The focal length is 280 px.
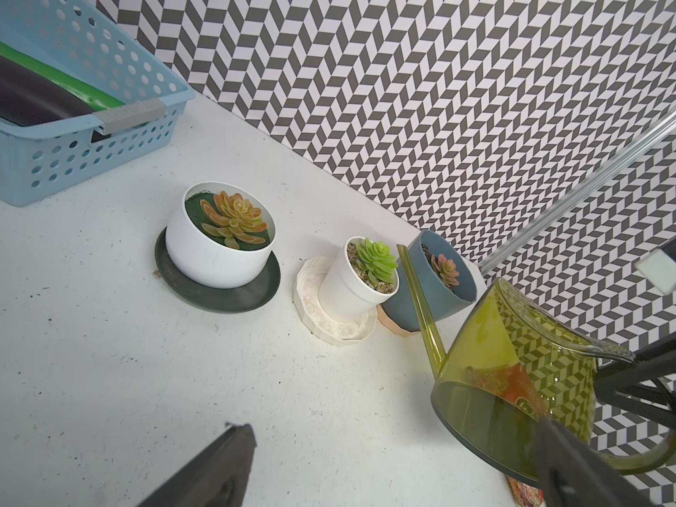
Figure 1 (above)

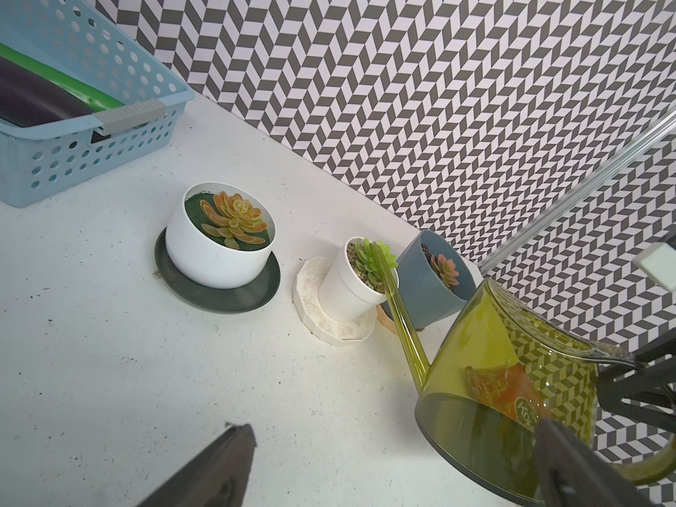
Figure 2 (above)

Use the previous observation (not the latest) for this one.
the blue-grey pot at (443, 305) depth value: 42.7 centimetres
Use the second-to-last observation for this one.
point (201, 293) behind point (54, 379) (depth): 9.4 centimetres
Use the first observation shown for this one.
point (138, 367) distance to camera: 25.7 centimetres
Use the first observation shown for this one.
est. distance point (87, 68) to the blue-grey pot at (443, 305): 56.8 centimetres
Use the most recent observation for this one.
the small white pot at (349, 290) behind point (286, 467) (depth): 10.0 centimetres
